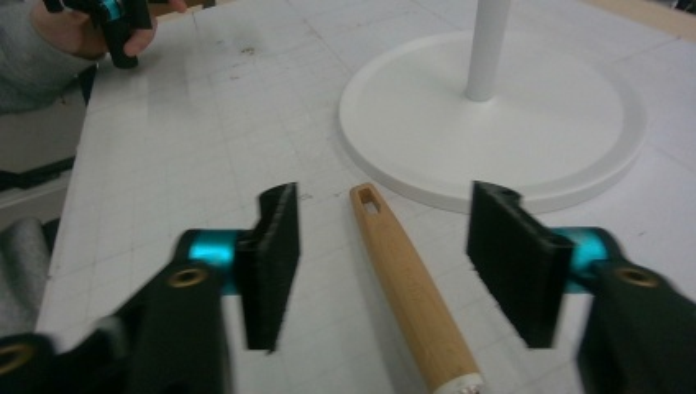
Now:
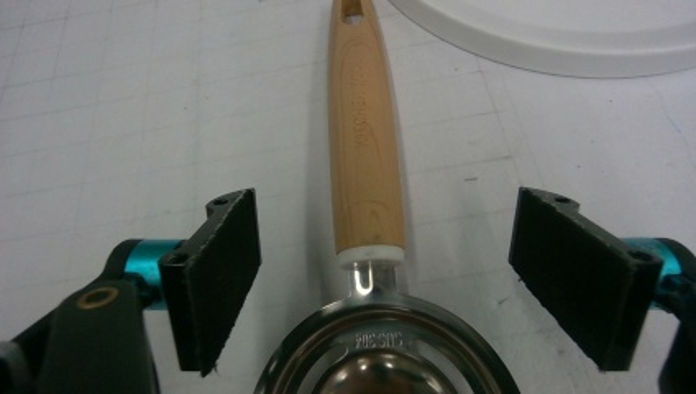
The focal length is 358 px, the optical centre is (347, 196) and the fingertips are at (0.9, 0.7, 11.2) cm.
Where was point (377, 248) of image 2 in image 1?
[463, 378]
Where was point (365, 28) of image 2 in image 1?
[385, 214]
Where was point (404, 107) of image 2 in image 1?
[428, 262]
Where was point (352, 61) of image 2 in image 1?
[387, 240]
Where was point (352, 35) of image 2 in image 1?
[378, 221]
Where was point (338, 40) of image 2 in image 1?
[370, 225]
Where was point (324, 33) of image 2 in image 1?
[350, 220]
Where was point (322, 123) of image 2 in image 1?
[371, 289]
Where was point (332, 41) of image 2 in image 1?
[363, 226]
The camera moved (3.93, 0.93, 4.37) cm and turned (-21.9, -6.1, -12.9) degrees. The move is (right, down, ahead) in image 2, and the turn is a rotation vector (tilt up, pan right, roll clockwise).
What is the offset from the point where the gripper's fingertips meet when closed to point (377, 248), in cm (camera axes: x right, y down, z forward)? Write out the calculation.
Same point in image 1: (463, 378)
Lens distortion: small
Without the rotation = (463, 378) rotated by (21.9, 6.1, 12.9) degrees = (464, 254)
Parallax in x = 464 − 377 = 87 px
Pixels from centre = 464 − 347 = 117 px
Depth = (focal length × move right − pixels from centre × move ahead) / parallax = (358 × 3.93 − 117 × 4.37) / 87 = (1406.94 − 511.29) / 87 = 895.65 / 87 = 10.3 cm
Right of the camera = (x − centre x) × depth / focal length = (377 − 347) × 10.3 / 358 = 0.9 cm
Down from the camera = (y − centre y) × depth / focal length = (248 − 196) × 10.3 / 358 = 1.5 cm
Offset = (right, down, depth) − fingertips = (0.9, 1.5, 10.3) − (0.9, 0.7, 11.2) = (0.0, 0.8, -0.9) cm
Would the fingertips close on that exact spot? yes
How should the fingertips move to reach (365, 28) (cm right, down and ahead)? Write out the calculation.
Same point in image 1: (385, 214)
Lens distortion: small
Without the rotation = (385, 214) rotated by (21.9, 6.1, 12.9) degrees = (438, 86)
Parallax in x = 438 − 365 = 73 px
Pixels from centre = 438 − 347 = 91 px
Depth = (focal length × move right − pixels from centre × move ahead) / parallax = (358 × 3.93 − 91 × 4.37) / 73 = (1406.94 − 397.67) / 73 = 1009.27 / 73 = 13.8 cm
Right of the camera = (x − centre x) × depth / focal length = (365 − 347) × 13.8 / 358 = 0.7 cm
Down from the camera = (y − centre y) × depth / focal length = (28 − 196) × 13.8 / 358 = -6.5 cm
Offset = (right, down, depth) − fingertips = (0.7, -6.5, 13.8) − (0.9, 0.7, 11.2) = (-0.2, -7.2, 2.6) cm
Would the fingertips close on that exact spot? no
